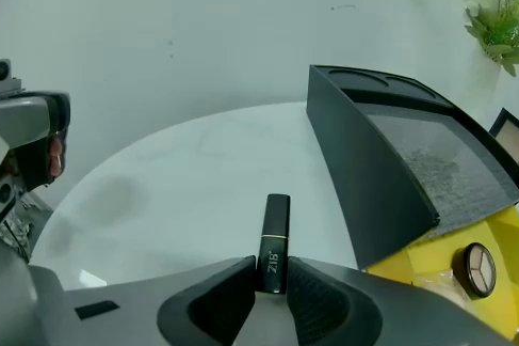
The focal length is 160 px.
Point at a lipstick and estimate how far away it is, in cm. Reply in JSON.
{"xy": [274, 242], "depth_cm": 12.3}
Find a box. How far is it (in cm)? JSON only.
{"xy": [391, 167], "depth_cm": 7.4}
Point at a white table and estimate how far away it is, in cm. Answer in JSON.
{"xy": [167, 176], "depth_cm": 18.3}
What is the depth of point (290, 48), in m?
0.239
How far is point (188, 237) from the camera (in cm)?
13.2
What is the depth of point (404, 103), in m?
0.147
